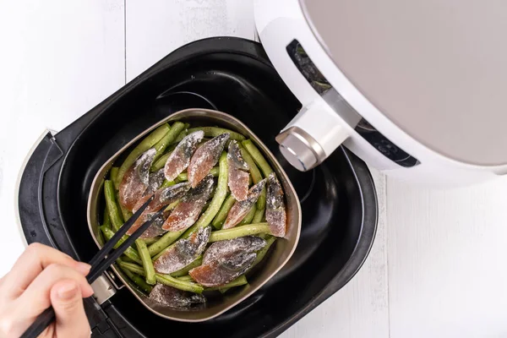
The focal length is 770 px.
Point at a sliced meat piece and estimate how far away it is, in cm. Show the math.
Pixel: (223, 269)
Endpoints: (193, 279), (256, 256)
Apparent size = √((256 - 193)² + (279 - 256)²) = 67 px
Actual size ≈ 6.1 cm
Depth = focal length × actual size / apparent size = 770 × 6.1 / 67 = 70.1 cm
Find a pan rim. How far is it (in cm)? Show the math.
Pixel: (265, 152)
Endpoints: (160, 120), (247, 297)
Apparent size = √((247 - 160)² + (297 - 120)²) = 197 px
Actual size ≈ 18.3 cm
Depth = focal length × actual size / apparent size = 770 × 18.3 / 197 = 71.5 cm
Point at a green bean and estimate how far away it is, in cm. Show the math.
Pixel: (215, 198)
Endpoints: (186, 237), (226, 153)
Apparent size = √((226 - 186)² + (237 - 153)²) = 93 px
Actual size ≈ 8.7 cm
Depth = focal length × actual size / apparent size = 770 × 8.7 / 93 = 72.0 cm
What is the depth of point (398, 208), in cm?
79.8
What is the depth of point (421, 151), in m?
0.552
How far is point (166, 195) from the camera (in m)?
0.703
